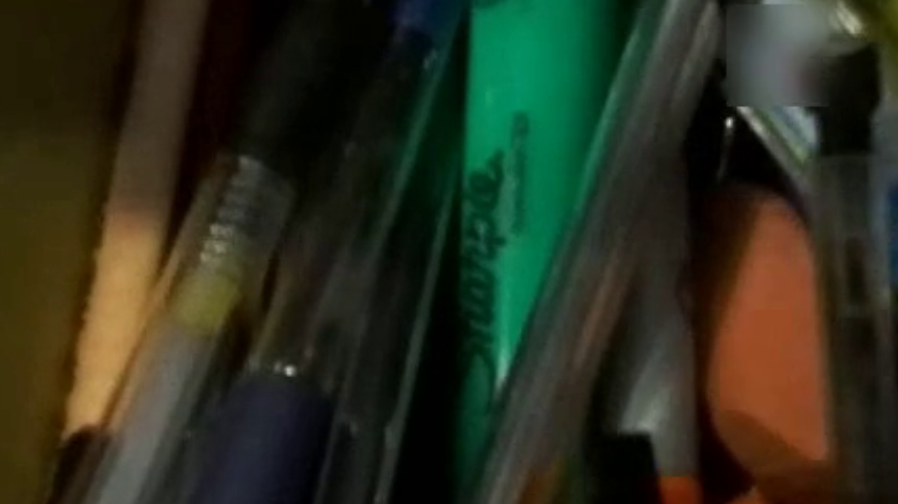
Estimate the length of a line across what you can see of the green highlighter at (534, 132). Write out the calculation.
Actual size ~ 1.5 cm
Endpoints: (465, 129), (591, 136)
Apparent size = sqrt((591 - 465)**2 + (136 - 129)**2) = 126 px
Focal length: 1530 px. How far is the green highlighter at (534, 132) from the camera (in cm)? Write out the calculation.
Distance from the camera = focal length * actual size / apparent size = 1530 * 1.5 / 126 = 18.2 cm
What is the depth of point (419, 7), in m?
0.183
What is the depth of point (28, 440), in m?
0.164
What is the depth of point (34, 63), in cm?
15.6
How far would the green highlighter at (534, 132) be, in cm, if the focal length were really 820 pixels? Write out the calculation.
Distance from the camera = focal length * actual size / apparent size = 820 * 1.5 / 126 = 9.8 cm
